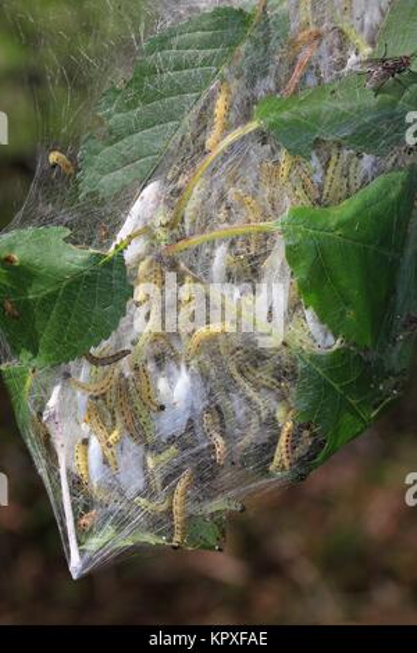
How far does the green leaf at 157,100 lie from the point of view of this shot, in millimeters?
approx. 429 mm

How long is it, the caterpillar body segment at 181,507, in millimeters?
approx. 20 mm

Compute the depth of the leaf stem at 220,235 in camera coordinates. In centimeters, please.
approx. 41.6 cm

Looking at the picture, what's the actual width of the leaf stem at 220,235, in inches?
approx. 0.1 in

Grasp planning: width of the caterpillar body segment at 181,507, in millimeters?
approx. 3 mm

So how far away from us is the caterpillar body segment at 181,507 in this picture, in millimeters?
approx. 467 mm

